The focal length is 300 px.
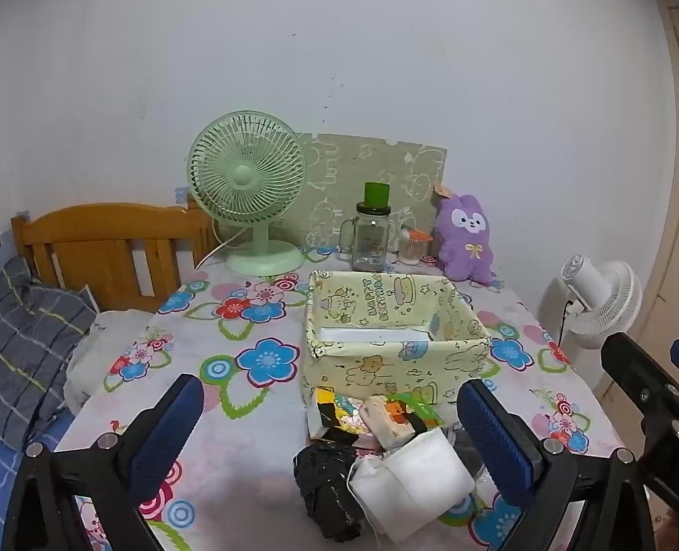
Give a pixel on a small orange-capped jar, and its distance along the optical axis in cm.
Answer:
[413,244], 68.1 cm

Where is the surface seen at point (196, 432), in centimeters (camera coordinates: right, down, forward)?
(-14.9, 16.3, 26.2)

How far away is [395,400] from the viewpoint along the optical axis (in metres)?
0.271

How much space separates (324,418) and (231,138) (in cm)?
44.4

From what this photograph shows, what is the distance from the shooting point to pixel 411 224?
752 mm

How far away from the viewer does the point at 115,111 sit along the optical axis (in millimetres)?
579

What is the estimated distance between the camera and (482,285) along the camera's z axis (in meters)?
0.635

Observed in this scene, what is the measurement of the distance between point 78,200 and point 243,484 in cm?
96.8

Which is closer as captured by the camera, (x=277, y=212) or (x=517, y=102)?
(x=277, y=212)

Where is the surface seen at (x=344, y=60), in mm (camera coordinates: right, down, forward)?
(15, -499, 576)

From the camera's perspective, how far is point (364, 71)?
0.590 metres

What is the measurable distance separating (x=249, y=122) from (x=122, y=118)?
49.9cm

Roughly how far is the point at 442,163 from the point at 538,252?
41.2cm

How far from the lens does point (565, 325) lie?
70.5cm

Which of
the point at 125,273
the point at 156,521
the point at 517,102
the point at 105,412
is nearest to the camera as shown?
the point at 156,521

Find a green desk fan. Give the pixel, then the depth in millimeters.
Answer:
(247, 192), 488 millimeters

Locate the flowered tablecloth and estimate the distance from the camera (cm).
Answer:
(237, 439), 26.4 cm

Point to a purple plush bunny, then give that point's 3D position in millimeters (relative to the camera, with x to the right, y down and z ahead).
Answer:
(467, 239), at (287, -83, 636)

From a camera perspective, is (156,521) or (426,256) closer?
(156,521)

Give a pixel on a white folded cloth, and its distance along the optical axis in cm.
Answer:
(418, 486), 18.7 cm

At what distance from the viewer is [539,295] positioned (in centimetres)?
83.9

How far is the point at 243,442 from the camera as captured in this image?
262mm

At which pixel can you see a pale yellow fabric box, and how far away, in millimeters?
(391, 330), 437 millimeters
